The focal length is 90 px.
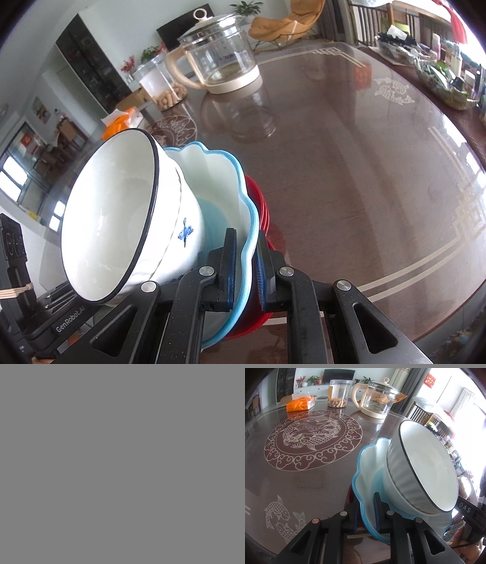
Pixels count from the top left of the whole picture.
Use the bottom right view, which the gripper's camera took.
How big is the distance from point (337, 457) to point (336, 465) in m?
0.02

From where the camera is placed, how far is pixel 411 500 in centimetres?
7.1

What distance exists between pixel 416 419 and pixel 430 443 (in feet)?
7.47

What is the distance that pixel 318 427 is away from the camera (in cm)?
25.2

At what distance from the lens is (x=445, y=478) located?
0.355 ft

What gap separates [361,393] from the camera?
1.90m

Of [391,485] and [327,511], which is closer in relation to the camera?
[391,485]

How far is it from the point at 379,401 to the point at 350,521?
46.2 centimetres

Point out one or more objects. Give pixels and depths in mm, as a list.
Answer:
- blue scalloped plate [369,461]: 122 mm
- table [308,480]: 160 mm

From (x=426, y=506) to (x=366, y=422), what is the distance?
36.8 cm

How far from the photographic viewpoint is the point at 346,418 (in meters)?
0.32

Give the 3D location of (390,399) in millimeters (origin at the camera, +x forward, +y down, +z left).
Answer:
(324, -337, -108)

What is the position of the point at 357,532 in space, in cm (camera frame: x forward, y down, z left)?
(13.6, 10.6, 1.7)

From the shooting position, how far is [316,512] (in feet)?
0.44

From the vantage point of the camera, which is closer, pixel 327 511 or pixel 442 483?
pixel 442 483

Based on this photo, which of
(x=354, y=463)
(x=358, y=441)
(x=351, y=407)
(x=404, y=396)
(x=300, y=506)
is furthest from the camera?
(x=404, y=396)

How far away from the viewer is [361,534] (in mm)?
136

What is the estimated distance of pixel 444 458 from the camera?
11.3cm
